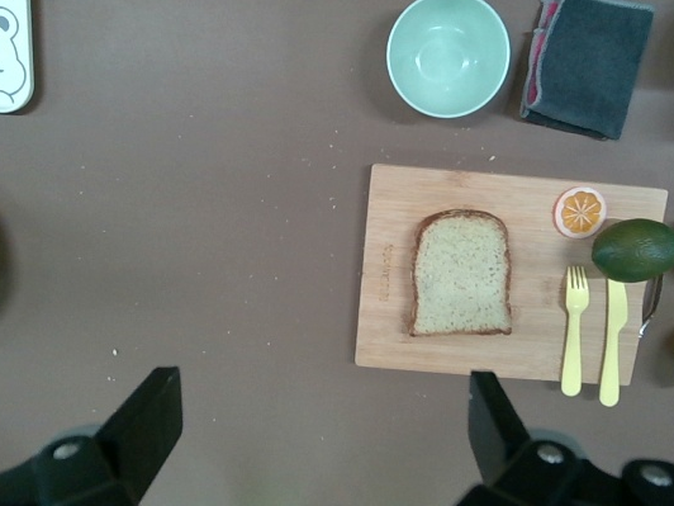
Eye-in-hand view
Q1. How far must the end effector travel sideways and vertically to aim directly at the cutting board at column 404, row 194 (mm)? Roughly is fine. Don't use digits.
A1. Right sixty-two millimetres, then up twenty-six millimetres.

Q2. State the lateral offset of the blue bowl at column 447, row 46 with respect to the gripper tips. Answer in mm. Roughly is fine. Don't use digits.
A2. Right one hundred five millimetres.

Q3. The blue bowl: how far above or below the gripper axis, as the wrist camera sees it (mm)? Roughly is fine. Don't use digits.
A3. Up one hundred eighty-three millimetres.

